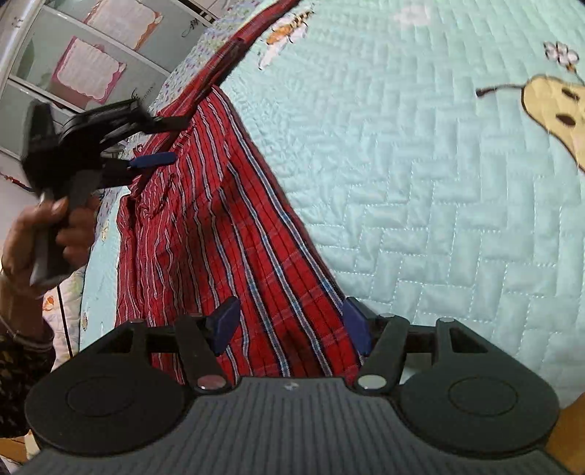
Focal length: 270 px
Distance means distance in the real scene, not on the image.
line length the point at (82,209) to the point at (120,127)	3.5 in
depth reading for the point at (448,152)	6.4 in
true distance the point at (90,133) to the point at (114,78)	90.0 in
the point at (369,109) camera depth	8.8 in
measured distance the point at (259,80) to the point at (369,109)	10.0 in
